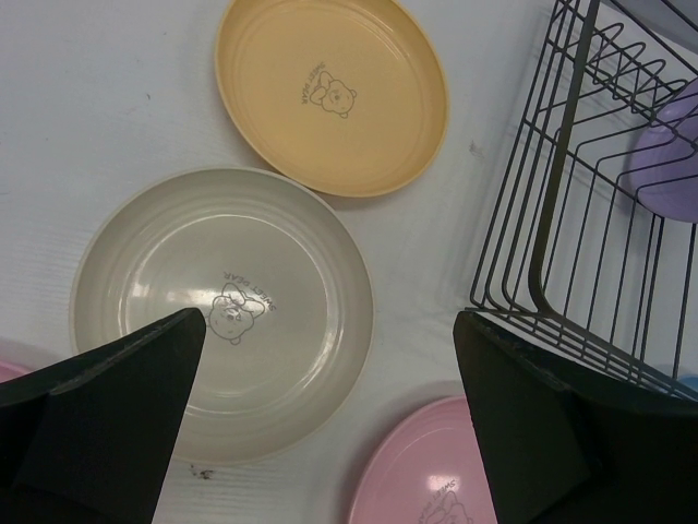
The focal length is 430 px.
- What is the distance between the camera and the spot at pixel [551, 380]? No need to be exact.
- 3 in
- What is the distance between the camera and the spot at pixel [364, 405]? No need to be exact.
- 13 in
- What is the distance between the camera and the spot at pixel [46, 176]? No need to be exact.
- 11 in
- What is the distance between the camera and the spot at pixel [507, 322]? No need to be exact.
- 15 in
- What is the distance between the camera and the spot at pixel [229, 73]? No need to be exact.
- 13 in
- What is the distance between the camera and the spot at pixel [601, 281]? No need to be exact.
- 17 in
